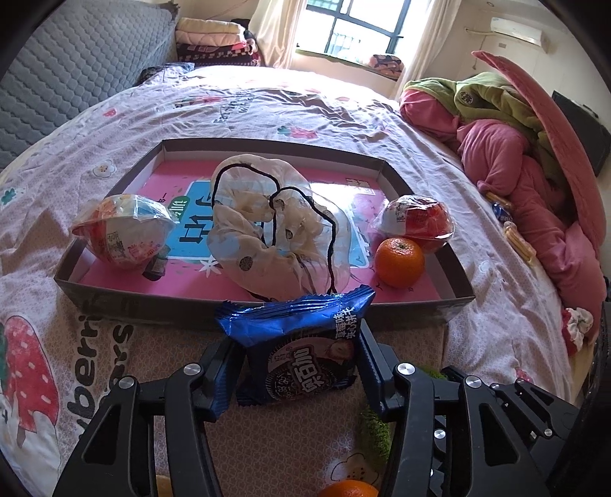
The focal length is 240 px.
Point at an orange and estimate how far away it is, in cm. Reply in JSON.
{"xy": [400, 262], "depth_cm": 15.7}
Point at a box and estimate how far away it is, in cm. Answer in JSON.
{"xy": [185, 311], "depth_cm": 11.3}
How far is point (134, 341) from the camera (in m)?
0.112
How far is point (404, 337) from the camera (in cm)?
15.4
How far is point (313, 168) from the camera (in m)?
0.286
